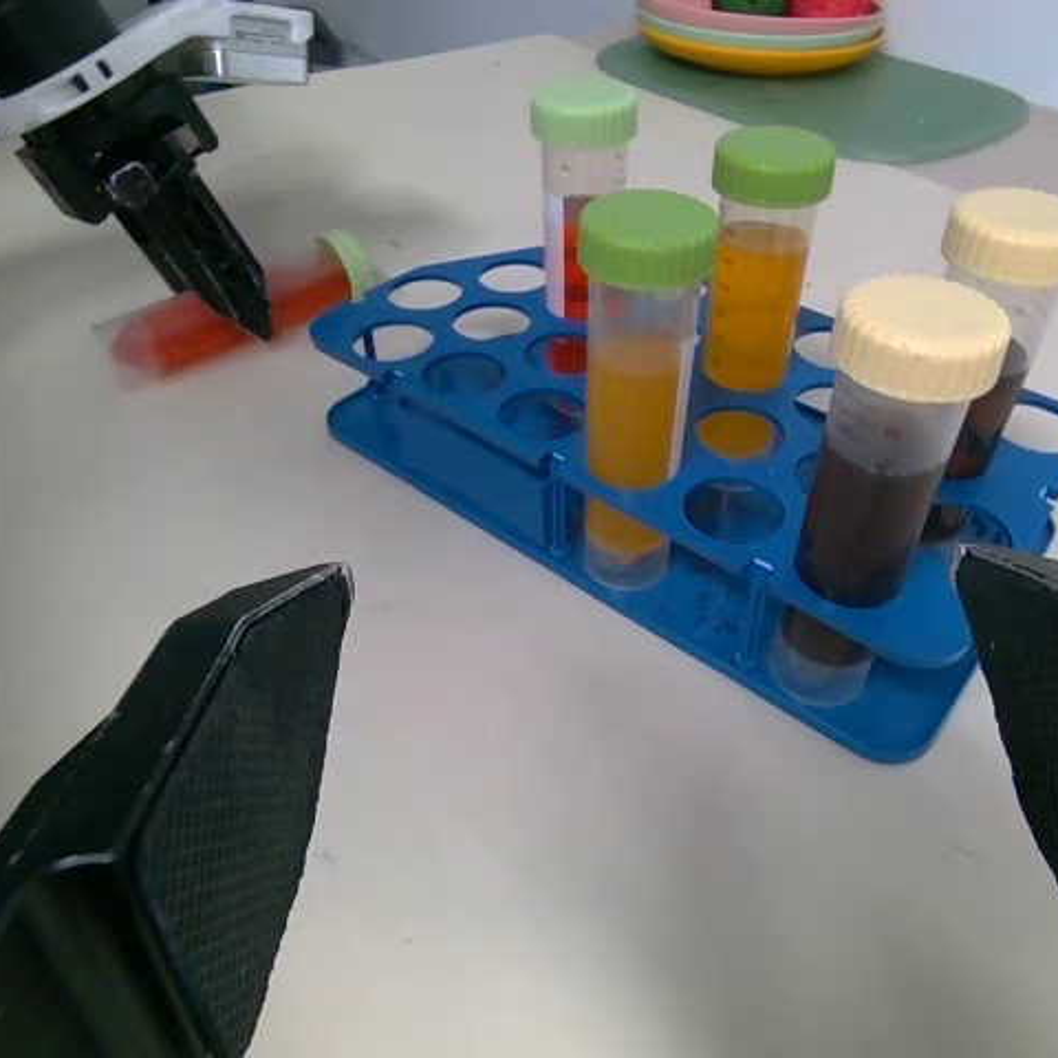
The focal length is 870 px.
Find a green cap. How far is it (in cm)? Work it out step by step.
Location: (644, 241)
Edges: (580, 240), (715, 240)
Apparent span = 715 − 580 = 135 px
True span ≈ 3.1 cm
Depth = focal length × true span / apparent span = 870 × 3.1 / 135 = 20.0 cm
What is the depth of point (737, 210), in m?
0.245
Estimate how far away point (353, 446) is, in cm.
32.4
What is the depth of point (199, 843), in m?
0.063
